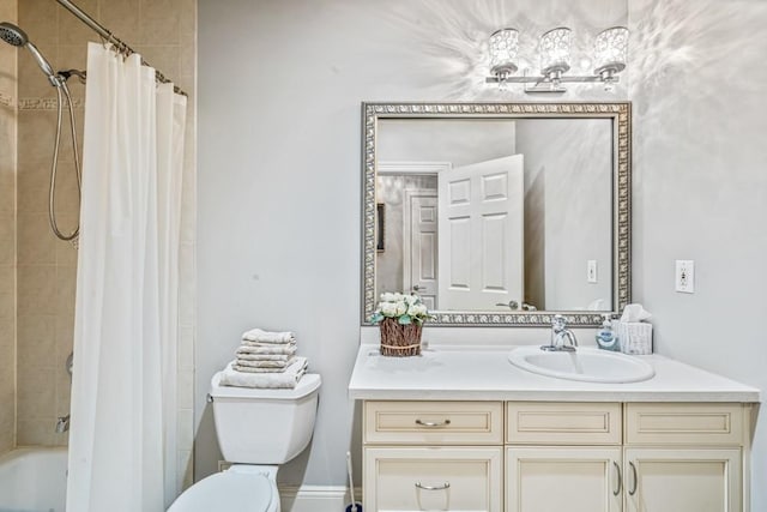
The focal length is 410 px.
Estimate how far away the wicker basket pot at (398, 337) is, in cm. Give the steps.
Opposite edges: (380, 337), (421, 337)
True size ≈ 17.1 cm
Size in the image = 421 - 380 = 41 px
Distance from the camera = focal length × true size / size in the image = 410 × 17.1 / 41 = 171.0 cm
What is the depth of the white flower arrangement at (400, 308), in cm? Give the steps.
Opposite edges: (372, 314), (429, 317)
True size ≈ 23.5 cm
Size in the image = √((429 - 372)² + (317 - 314)²) = 57 px
Distance from the camera = focal length × true size / size in the image = 410 × 23.5 / 57 = 169.0 cm
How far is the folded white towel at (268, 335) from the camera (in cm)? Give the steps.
Opposite edges: (242, 334), (294, 339)
True size ≈ 21.7 cm
Size in the image = √((294 - 242)² + (339 - 334)²) = 52 px
Distance from the camera = focal length × true size / size in the image = 410 × 21.7 / 52 = 171.1 cm
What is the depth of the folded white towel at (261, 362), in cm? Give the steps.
Opposite edges: (234, 361), (295, 361)
True size ≈ 24.8 cm
Size in the image = 295 - 234 = 61 px
Distance from the camera = focal length × true size / size in the image = 410 × 24.8 / 61 = 166.7 cm
